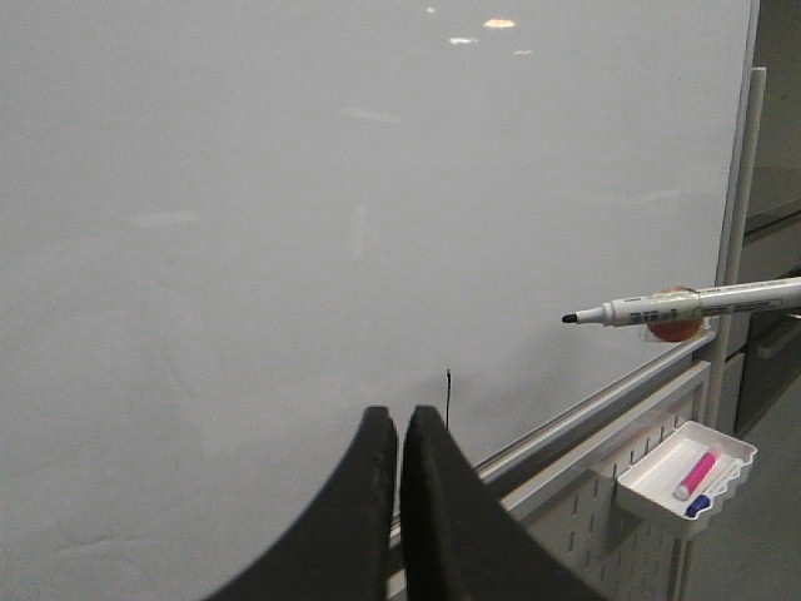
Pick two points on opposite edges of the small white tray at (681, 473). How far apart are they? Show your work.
Real size ~ 9.1 cm
Opposite edges: (656, 448), (721, 508)
Apparent size = sqrt((721 - 656)**2 + (508 - 448)**2) = 88 px
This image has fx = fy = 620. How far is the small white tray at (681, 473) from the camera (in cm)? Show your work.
Distance = focal length * real size / apparent size = 620 * 9.1 / 88 = 64.1 cm
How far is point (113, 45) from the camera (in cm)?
24.7
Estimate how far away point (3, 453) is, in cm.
24.2
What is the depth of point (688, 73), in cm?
59.8
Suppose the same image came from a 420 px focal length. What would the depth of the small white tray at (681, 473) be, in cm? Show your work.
Distance = focal length * real size / apparent size = 420 * 9.1 / 88 = 43.4 cm
